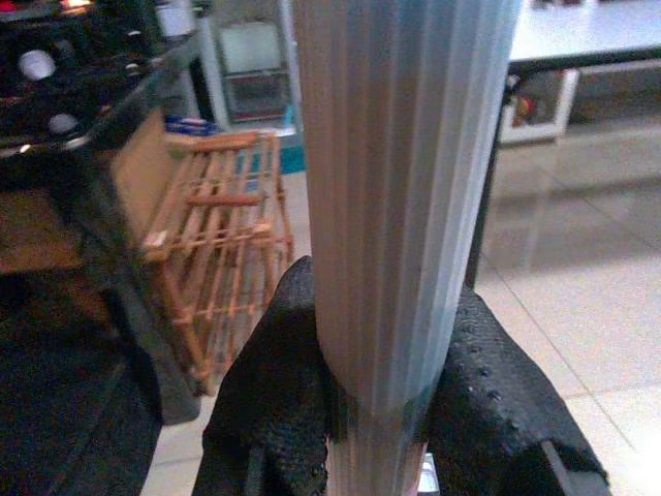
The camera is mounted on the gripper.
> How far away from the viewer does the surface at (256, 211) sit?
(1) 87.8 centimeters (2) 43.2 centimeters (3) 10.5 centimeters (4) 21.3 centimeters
(1) 87.8 centimeters
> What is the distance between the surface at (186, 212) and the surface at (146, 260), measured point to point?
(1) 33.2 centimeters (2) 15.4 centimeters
(2) 15.4 centimeters
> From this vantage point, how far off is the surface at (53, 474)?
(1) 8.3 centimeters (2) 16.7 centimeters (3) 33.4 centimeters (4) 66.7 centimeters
(4) 66.7 centimeters
